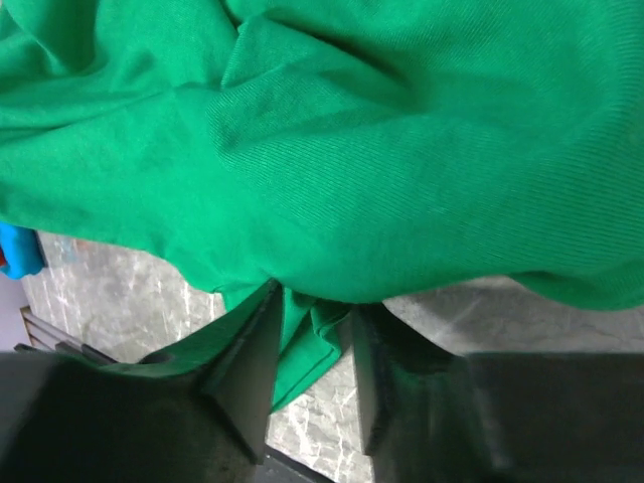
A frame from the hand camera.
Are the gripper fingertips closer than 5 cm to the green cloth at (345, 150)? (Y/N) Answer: N.
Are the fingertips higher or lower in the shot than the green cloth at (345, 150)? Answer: Lower.
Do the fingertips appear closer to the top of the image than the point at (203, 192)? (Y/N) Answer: N.
